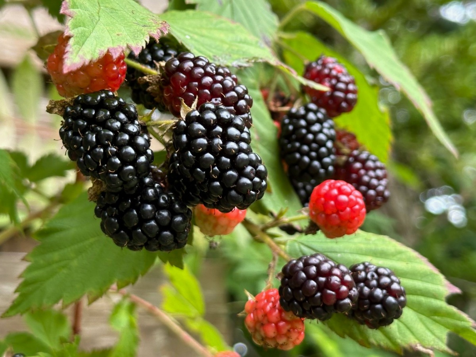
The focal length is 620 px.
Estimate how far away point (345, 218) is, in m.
0.161
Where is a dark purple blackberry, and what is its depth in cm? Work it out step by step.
Pixel: (215, 161)
Edges: (190, 111), (240, 208)
Size in pixels = sqrt((240 - 190)^2 + (208 - 111)^2) = 109 px
Real size ≈ 2.3 cm
Depth = focal length * real size / size in pixels = 620 * 2.3 / 109 = 13.1 cm
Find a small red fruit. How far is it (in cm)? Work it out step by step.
Pixel: (86, 73)
Edges: (46, 67), (125, 76)
Size in pixels = sqrt((125 - 46)^2 + (76 - 67)^2) = 80 px
Real size ≈ 1.8 cm
Depth = focal length * real size / size in pixels = 620 * 1.8 / 80 = 13.9 cm
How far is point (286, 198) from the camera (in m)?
0.184
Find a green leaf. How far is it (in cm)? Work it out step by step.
Pixel: (74, 261)
Edges: (3, 315), (150, 252)
Size in pixels = sqrt((150 - 3)^2 + (315 - 252)^2) = 160 px
Real size ≈ 4.6 cm
Depth = focal length * real size / size in pixels = 620 * 4.6 / 160 = 17.8 cm
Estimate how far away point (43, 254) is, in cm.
18.0
